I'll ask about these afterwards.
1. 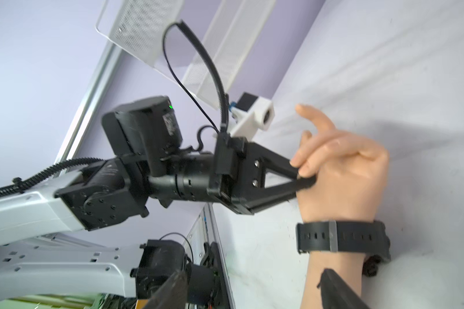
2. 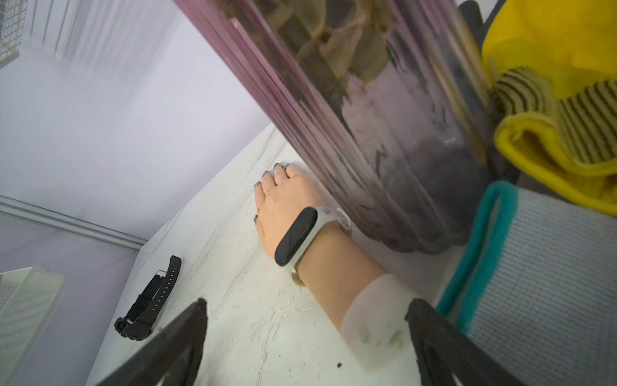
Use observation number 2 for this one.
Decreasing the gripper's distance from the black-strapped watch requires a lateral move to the left.
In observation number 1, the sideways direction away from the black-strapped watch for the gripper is left.
